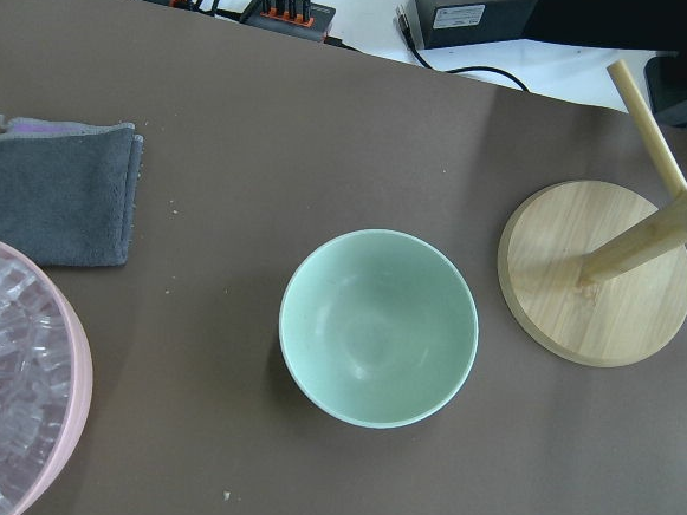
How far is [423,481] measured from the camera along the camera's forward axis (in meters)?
0.399

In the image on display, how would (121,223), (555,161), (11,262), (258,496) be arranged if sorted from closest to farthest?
(11,262) < (258,496) < (121,223) < (555,161)

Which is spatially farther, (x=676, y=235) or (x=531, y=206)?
(x=531, y=206)

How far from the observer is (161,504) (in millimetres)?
392

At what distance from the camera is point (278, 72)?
48.7cm

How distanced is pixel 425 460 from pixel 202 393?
0.172 metres

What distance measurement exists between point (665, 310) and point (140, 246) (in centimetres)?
41.5

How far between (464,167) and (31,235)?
358 millimetres

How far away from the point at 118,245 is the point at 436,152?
272 mm

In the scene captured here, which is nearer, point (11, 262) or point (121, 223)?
point (11, 262)

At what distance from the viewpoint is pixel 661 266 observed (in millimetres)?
431

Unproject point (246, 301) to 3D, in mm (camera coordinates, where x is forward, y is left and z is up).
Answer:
(432, 77, -35)

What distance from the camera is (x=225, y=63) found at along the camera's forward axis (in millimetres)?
489

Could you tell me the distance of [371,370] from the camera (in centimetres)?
40.6

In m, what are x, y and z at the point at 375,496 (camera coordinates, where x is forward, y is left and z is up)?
(0.395, -0.023, -0.171)

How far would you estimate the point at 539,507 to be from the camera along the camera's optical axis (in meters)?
0.395

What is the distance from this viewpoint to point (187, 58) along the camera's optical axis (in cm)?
49.0

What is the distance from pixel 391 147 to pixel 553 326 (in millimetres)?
196

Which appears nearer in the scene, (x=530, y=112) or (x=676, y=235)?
(x=676, y=235)

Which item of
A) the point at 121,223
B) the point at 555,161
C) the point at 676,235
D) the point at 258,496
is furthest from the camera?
the point at 555,161

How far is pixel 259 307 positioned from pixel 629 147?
342 millimetres

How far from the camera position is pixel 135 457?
0.400 metres

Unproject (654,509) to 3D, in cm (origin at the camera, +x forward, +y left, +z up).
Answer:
(39.5, -22.2, -18.0)
